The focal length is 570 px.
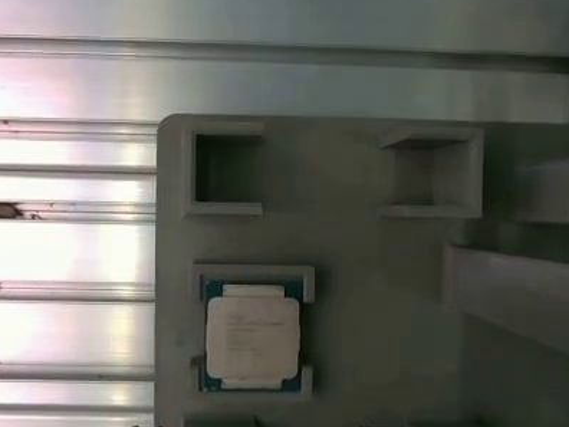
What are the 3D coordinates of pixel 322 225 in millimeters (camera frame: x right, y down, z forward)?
(18, 6, 279)

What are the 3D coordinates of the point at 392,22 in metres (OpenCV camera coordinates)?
(0.053, -0.094, 0.288)

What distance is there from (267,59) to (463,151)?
0.334ft

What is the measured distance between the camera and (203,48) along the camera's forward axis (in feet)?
0.907

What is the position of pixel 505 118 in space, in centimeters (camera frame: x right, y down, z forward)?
(10.9, -4.7, 29.5)

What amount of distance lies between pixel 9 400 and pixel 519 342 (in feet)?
0.843

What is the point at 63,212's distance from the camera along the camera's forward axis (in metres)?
0.270

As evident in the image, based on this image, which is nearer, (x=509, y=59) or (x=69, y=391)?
(x=69, y=391)

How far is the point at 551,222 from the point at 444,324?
0.069 metres

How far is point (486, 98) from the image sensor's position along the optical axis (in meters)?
0.294

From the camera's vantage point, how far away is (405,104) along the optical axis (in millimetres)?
289

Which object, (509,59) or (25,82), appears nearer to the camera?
(25,82)

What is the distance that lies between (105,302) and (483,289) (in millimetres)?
174

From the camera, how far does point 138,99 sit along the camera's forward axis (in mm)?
272

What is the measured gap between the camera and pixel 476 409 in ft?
0.960

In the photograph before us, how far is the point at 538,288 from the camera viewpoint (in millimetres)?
210

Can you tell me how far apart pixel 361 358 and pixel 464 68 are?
0.153m

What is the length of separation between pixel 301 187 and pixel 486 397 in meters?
0.141

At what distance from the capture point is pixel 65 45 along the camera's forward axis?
26.8 centimetres

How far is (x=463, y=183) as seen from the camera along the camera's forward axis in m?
0.254

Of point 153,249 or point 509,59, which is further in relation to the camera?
point 509,59
